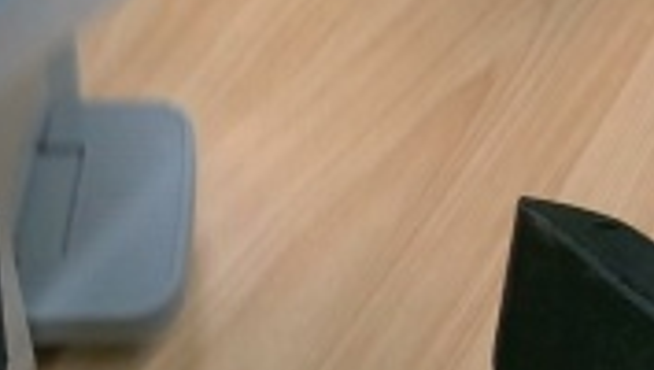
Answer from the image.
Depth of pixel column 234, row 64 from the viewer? From where the picture was taken, pixel column 234, row 64 is about 27.7 cm away.
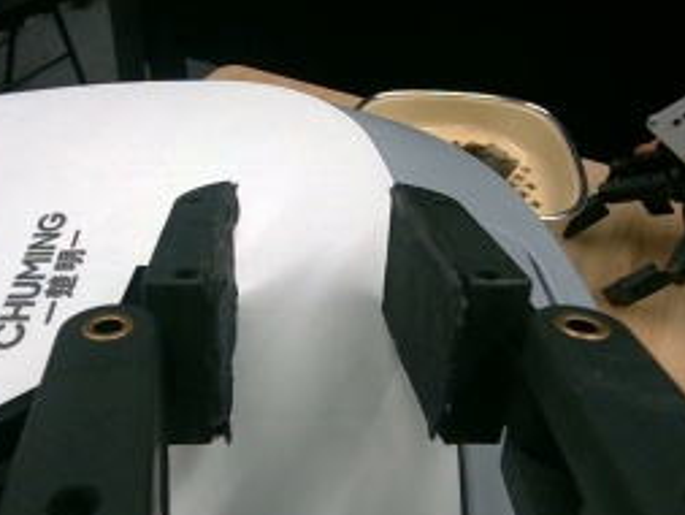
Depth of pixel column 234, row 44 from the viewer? From where the picture was taken, pixel column 234, row 44 is about 140.5 cm away.
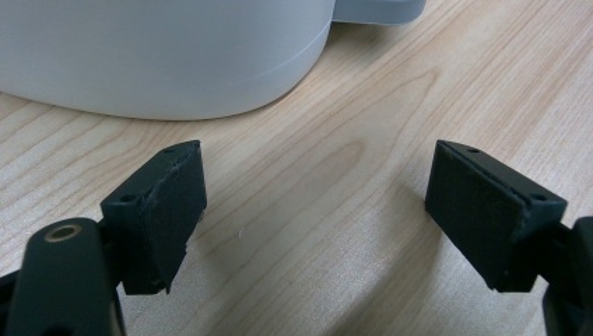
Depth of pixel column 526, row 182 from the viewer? From where the picture was taken, pixel column 526, row 182 is about 6.7 cm away.
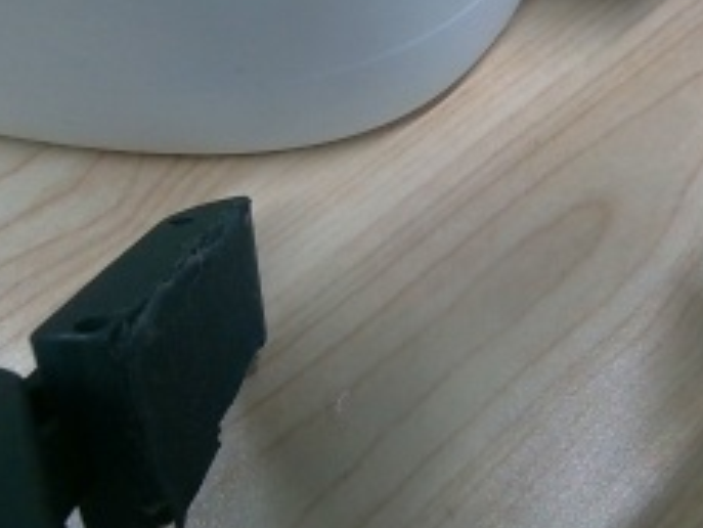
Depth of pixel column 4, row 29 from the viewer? From where the picture was taken, pixel column 4, row 29 is about 10.2 cm away.
